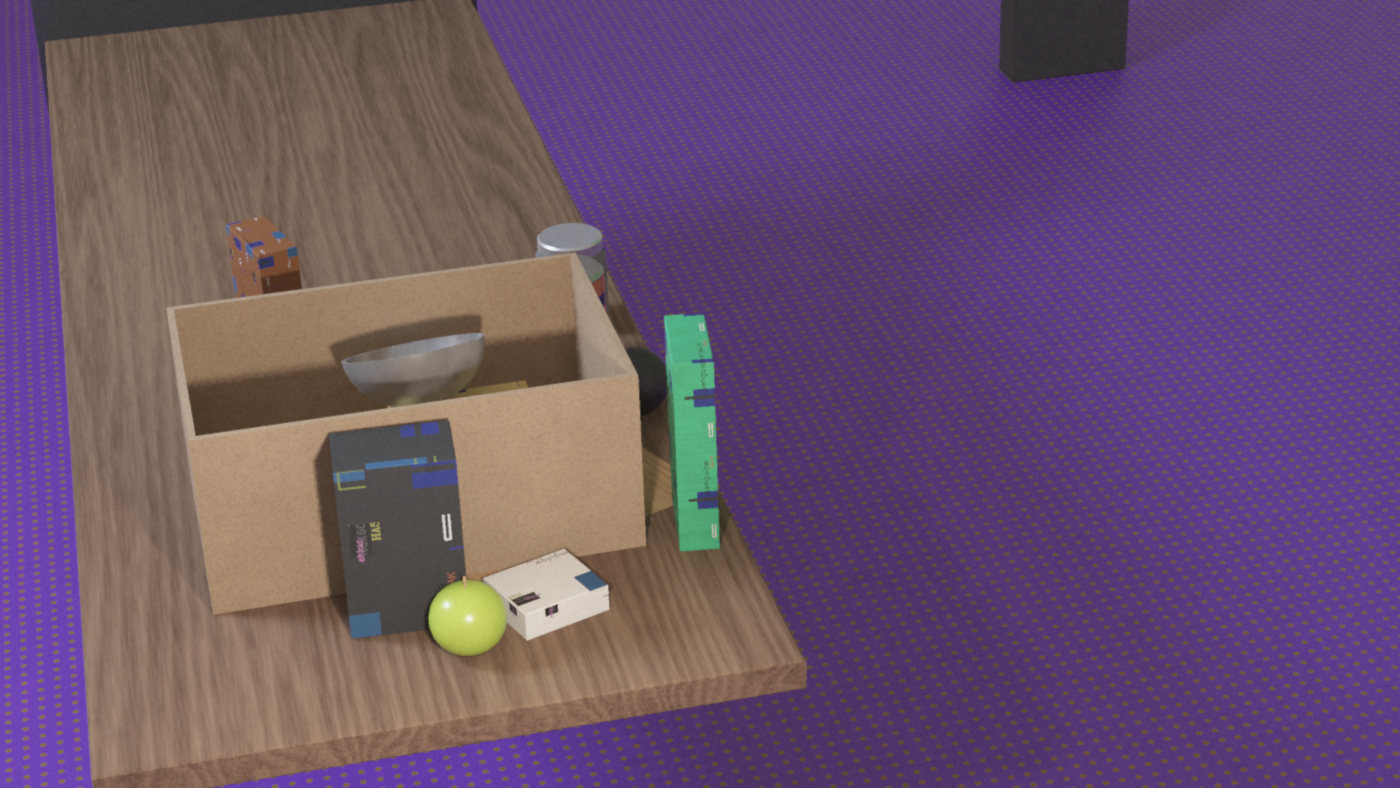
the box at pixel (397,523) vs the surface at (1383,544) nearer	box at pixel (397,523)
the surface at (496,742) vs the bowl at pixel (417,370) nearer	bowl at pixel (417,370)
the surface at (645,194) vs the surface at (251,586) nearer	surface at (251,586)
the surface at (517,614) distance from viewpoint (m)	2.16
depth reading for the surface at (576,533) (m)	2.27
